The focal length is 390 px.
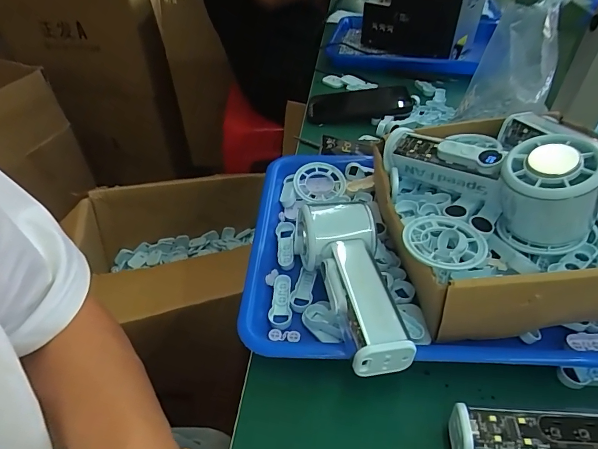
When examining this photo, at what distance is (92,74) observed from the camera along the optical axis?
129.9 cm

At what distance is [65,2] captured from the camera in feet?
3.746

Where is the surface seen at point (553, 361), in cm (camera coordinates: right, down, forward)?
(17.3, 9.3, 26.5)

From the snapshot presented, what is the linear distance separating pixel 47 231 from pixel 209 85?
1074mm

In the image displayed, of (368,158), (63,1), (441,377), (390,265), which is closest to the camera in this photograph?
(441,377)

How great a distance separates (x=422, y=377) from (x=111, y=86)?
4.564 ft

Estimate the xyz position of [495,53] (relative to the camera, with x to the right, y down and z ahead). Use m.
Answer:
(0.239, -0.208, 0.474)

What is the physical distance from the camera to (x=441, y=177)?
1.035 feet

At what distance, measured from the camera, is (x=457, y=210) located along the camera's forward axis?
30.6 cm

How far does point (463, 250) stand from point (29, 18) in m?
1.443

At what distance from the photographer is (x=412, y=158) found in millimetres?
324

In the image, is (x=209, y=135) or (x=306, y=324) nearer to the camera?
(x=306, y=324)

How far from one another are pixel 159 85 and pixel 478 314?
131.7 cm

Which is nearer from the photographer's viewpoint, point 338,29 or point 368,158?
point 368,158

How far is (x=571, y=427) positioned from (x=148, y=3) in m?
1.321

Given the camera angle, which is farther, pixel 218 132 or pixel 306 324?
pixel 218 132

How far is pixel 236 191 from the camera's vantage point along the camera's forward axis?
0.852 m

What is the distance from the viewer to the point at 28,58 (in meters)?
1.265

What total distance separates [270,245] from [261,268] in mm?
34

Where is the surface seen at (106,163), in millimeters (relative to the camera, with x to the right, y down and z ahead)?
(-734, -233, 1487)

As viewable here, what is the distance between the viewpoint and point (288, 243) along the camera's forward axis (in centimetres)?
38.3

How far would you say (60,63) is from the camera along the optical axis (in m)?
1.270

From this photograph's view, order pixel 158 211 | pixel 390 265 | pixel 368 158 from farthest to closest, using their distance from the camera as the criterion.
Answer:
pixel 158 211, pixel 368 158, pixel 390 265
